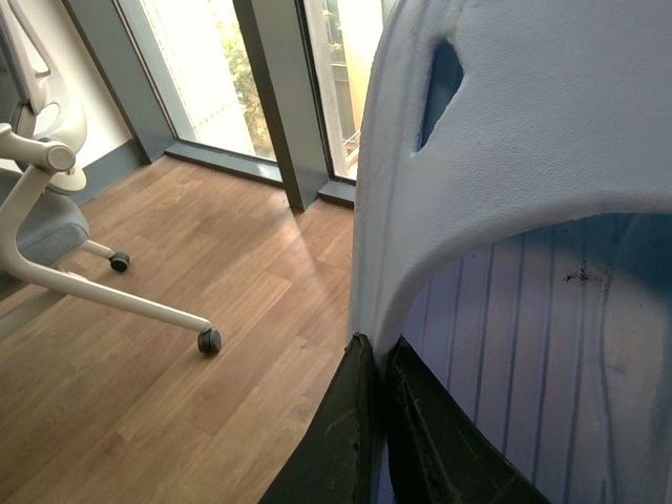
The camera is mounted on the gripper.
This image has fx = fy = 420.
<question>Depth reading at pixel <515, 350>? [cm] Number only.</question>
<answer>14.9</answer>
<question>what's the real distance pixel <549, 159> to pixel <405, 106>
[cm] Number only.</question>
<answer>3.4</answer>
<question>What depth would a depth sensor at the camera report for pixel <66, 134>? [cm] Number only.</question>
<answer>68.1</answer>
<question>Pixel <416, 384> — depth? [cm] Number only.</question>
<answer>7.7</answer>
